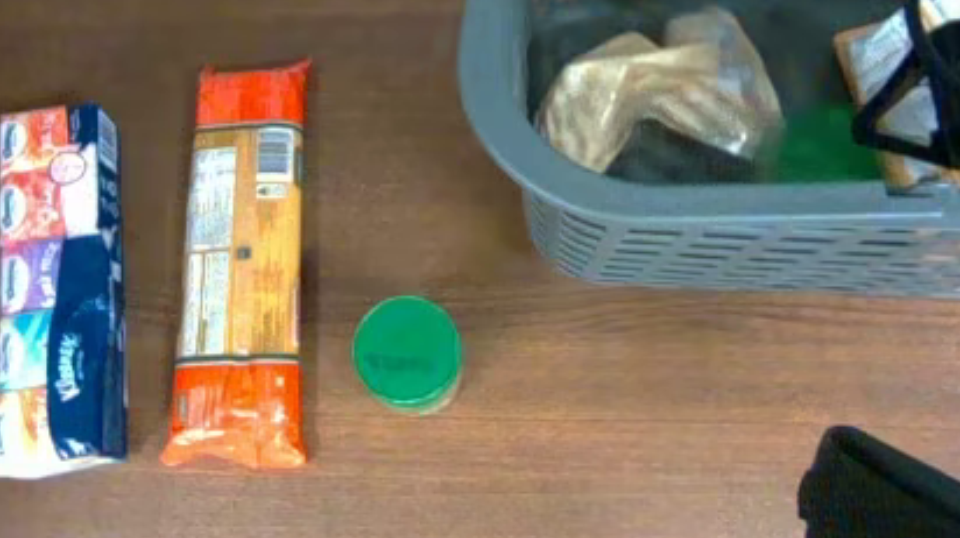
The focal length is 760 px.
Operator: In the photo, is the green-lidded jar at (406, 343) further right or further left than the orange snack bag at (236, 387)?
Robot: Right
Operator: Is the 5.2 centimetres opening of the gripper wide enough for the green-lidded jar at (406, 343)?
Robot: No
